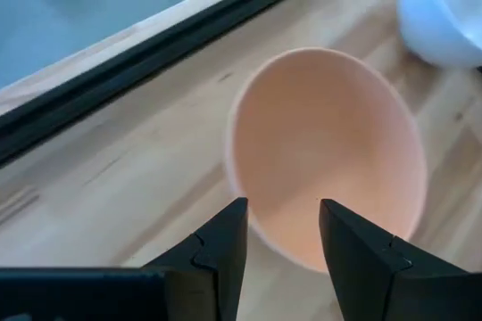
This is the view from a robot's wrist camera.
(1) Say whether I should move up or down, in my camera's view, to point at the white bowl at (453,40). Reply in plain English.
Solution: In image space, the end effector points at the white bowl at (453,40) after moving up.
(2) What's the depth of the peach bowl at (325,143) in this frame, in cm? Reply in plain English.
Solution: The depth of the peach bowl at (325,143) is 25.5 cm.
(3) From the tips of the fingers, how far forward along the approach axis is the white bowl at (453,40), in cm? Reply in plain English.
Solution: Only counting the approach direction, the white bowl at (453,40) is forward of the fingertip plane by 20.7 cm.
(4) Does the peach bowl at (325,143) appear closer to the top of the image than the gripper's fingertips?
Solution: Yes.
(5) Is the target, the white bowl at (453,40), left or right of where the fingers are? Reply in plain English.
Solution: Measured against the claw, the white bowl at (453,40) lies right.
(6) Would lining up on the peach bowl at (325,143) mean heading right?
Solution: yes
